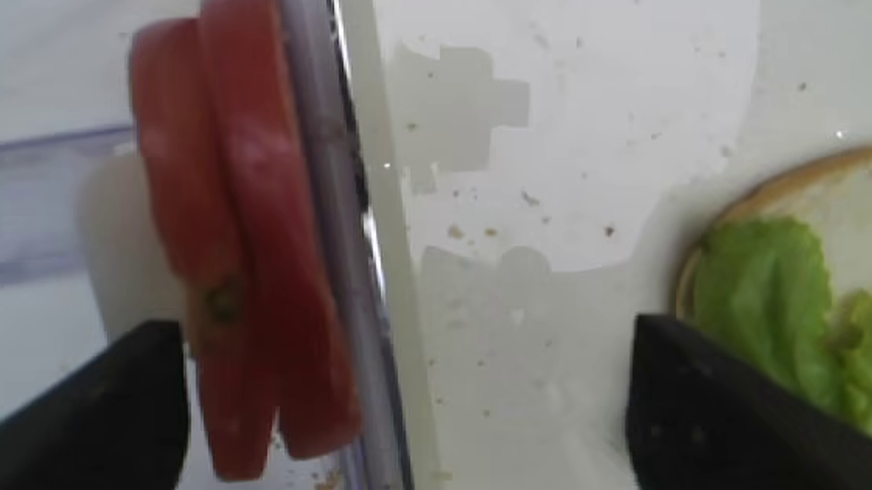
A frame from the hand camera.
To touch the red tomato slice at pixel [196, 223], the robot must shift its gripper 4 centimetres left, 2 centimetres up and 2 centimetres forward.
